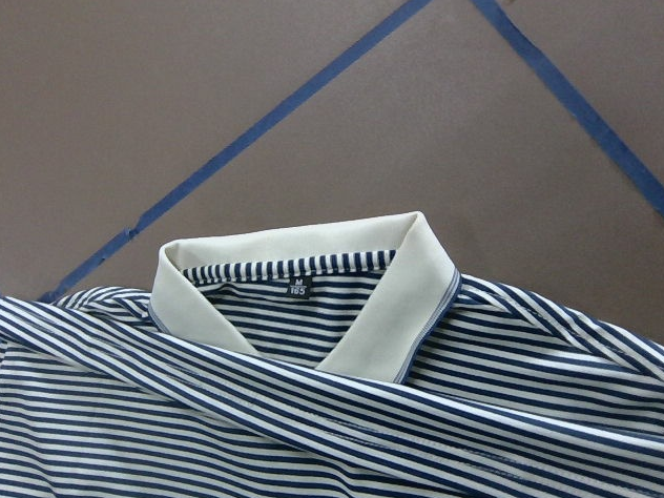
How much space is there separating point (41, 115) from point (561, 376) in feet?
1.321

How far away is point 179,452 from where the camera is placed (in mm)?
287

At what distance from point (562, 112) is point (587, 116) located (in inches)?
0.49

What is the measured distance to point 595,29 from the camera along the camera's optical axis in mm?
257

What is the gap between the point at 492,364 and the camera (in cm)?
24.3

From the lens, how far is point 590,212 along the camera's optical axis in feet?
0.805

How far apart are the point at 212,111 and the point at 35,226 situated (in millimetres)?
164

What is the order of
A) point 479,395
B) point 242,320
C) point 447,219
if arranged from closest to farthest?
point 479,395
point 447,219
point 242,320

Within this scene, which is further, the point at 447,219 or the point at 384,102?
the point at 384,102

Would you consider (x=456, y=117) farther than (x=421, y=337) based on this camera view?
Yes

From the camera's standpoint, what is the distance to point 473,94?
27.4cm

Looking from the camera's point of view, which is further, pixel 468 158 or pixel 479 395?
pixel 468 158

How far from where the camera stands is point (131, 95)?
353 mm

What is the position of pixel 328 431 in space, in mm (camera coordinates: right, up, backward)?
(-2, -94, -250)

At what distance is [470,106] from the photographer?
27.3cm

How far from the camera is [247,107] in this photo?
0.320 metres

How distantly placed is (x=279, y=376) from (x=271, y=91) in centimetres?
18.0

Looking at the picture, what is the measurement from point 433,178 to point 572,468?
0.158 metres

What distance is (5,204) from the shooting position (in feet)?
1.232

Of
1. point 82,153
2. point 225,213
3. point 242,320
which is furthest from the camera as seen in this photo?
point 82,153

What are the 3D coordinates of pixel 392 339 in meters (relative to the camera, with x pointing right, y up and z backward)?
(0.031, -0.047, -0.252)

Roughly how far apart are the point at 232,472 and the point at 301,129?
0.207 m

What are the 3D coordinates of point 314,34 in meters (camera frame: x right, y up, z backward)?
(-0.011, 0.138, -0.312)
